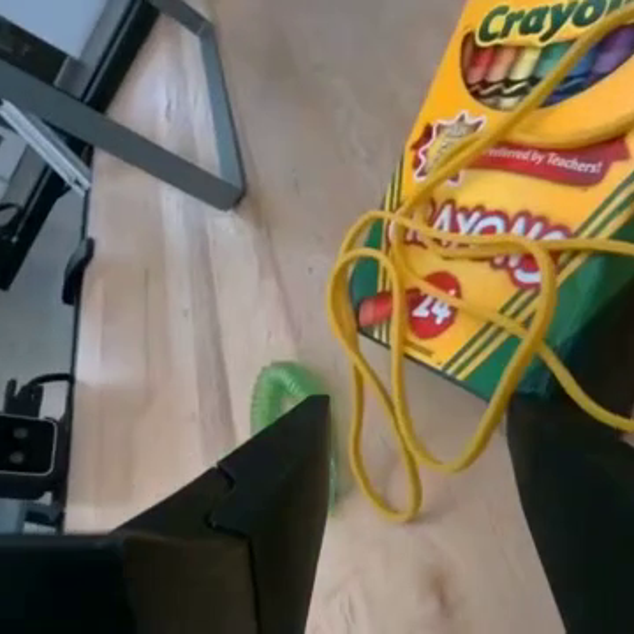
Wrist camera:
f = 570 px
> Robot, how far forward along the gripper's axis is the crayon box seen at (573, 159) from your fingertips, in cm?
2.5 cm
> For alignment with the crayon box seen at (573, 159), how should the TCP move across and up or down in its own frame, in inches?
1.3 in to the right, 1.8 in up
